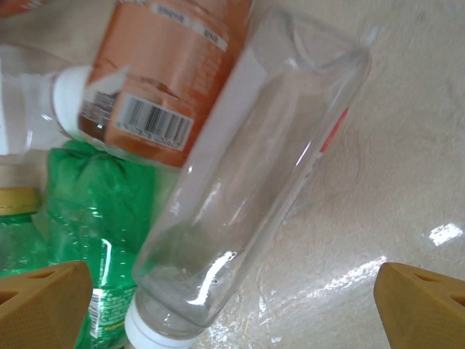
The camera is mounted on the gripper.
Tell me the sideways offset of the green bottle at (23, 246) relative to the end effector.

133 mm left

Is the green bottle at (23, 246) still farther away than 30 mm along the line the tool tip is pointing?

yes

